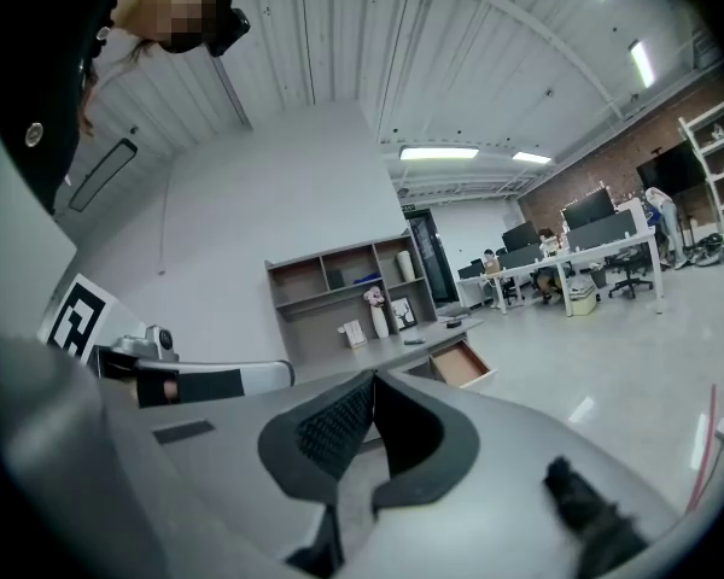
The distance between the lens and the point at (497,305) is 317.4cm.
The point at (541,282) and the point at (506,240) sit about 94.4cm from each other.
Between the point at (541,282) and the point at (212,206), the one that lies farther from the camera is the point at (541,282).
